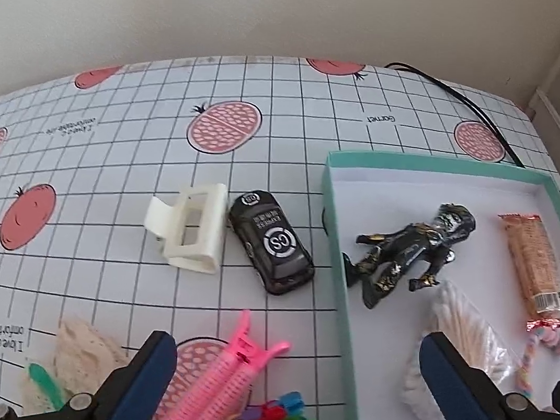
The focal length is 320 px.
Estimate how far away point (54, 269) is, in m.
0.182
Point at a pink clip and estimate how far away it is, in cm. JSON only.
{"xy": [214, 400], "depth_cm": 14.1}
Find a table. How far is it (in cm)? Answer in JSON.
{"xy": [99, 180], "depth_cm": 21.9}
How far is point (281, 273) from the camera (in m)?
0.173
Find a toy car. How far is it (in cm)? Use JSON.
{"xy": [272, 248], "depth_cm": 17.4}
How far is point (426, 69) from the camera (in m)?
0.376
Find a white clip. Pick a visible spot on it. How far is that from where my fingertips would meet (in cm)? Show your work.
Where the fingertips would meet: pixel (295, 329), depth ≈ 13.1 cm
White clip: pixel (190, 235), depth ≈ 17.7 cm
Ahead = object depth - fingertip depth = 17.7 - 13.1 = 4.6 cm
Right of the fingertips ≈ -6.0 cm
Down from the fingertips ≈ -4.1 cm
Total distance = √(ahead² + right² + down²) = √(4.6² + (-6.0)² + (-4.1)²) = 8.6 cm
